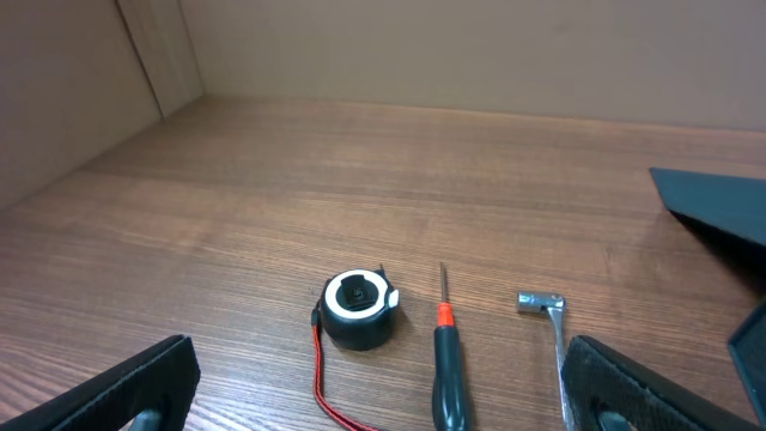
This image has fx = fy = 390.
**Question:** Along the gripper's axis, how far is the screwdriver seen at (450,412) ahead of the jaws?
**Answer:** 77 mm

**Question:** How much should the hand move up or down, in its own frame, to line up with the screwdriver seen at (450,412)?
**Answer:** 124 mm down

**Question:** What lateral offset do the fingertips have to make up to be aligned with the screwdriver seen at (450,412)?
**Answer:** 38 mm right

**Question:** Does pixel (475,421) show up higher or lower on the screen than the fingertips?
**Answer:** lower

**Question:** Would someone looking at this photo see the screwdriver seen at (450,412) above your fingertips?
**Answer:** no

